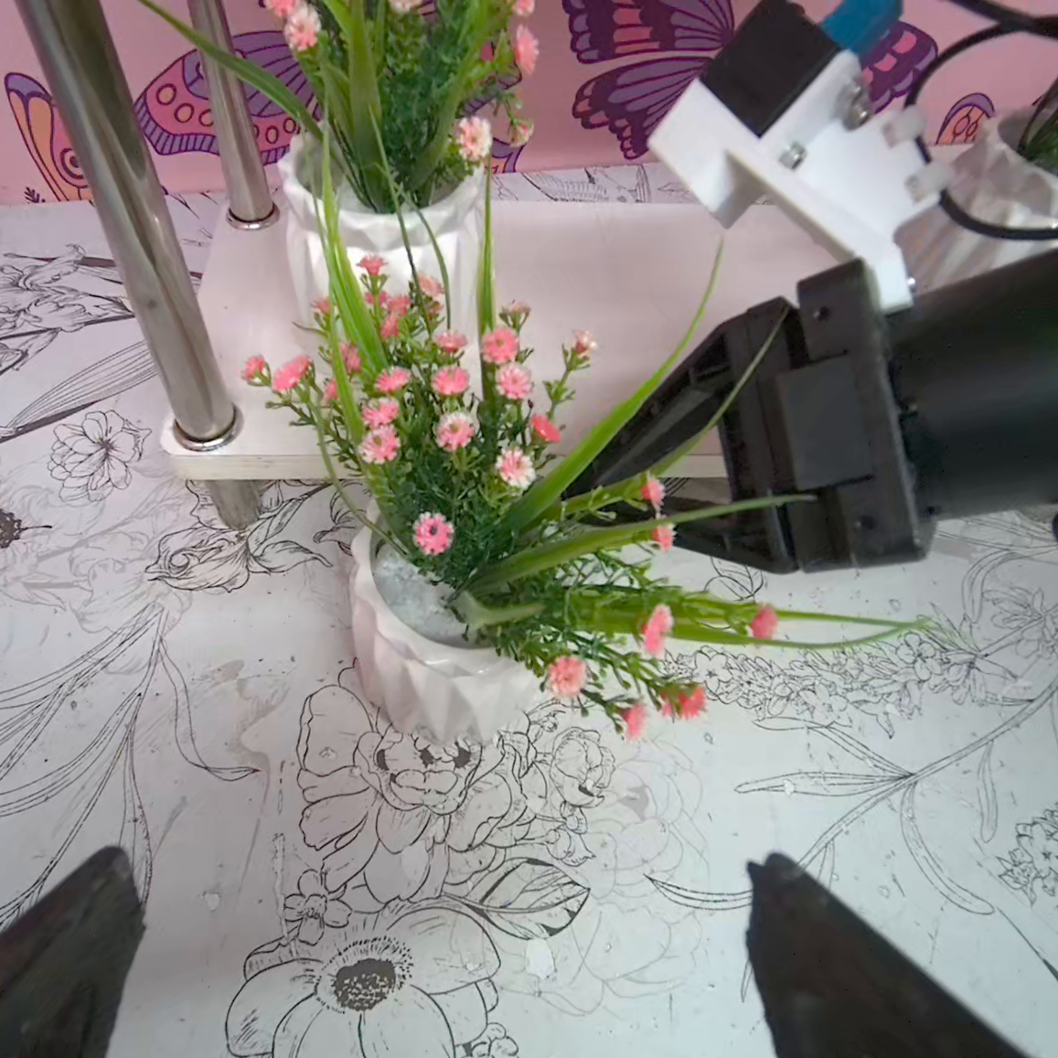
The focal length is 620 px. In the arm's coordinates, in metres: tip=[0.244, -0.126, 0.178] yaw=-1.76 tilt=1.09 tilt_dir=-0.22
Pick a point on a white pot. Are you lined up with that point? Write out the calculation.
White pot: pixel (1000, 188)
Going straight down, the gripper lands at: (418, 957)
Error right in the image ≈ 0.261 m
Error up in the image ≈ 0.272 m
Image right, in the arm's axes = (cos(yaw), sin(yaw)) = (cos(-1.76), sin(-1.76)) = (-0.188, -0.982)
Image up, in the arm's axes = (-sin(yaw), cos(yaw)) = (0.982, -0.188)
Move = error right × image right + error up × image up = 0.261 × (-0.188, -0.982) + 0.272 × (0.982, -0.188) = (0.218, -0.307) m
Target = tip + move = (0.244, -0.126) + (0.218, -0.307) = (0.462, -0.433) m
Length of the move = √(0.218² + (-0.307)²) = 0.377 m
Lined up (within 0.02 m)? 0.377 ≥ 0.02, so no
